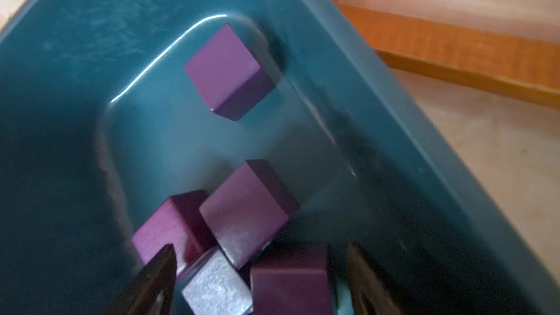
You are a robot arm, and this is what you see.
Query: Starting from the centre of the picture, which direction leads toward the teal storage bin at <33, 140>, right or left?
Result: left
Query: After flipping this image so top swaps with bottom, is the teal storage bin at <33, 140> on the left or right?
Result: left
